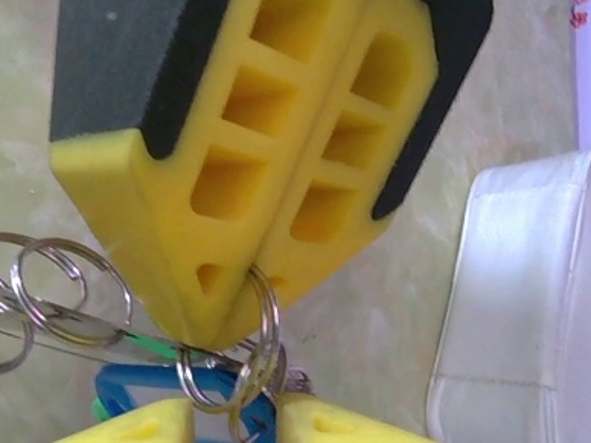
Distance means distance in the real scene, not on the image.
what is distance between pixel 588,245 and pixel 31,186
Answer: 37.9 cm
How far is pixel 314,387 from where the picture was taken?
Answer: 37.3 cm
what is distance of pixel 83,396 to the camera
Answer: 27.0 cm
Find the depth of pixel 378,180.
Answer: 10.2 cm
